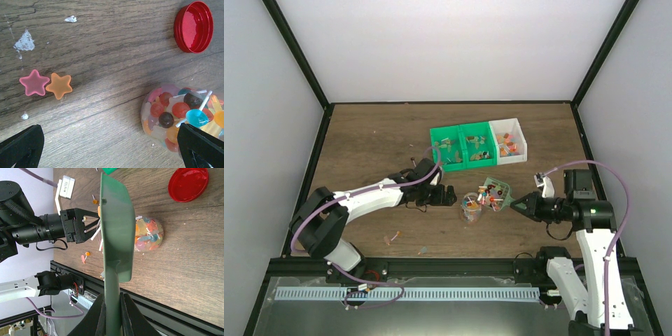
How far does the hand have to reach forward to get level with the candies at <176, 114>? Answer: 35 mm
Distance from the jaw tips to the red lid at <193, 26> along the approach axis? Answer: 140 mm
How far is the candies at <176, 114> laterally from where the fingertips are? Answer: right by 60 mm
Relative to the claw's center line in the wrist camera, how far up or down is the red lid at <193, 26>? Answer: up by 54 mm
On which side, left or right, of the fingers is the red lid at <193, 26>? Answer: right
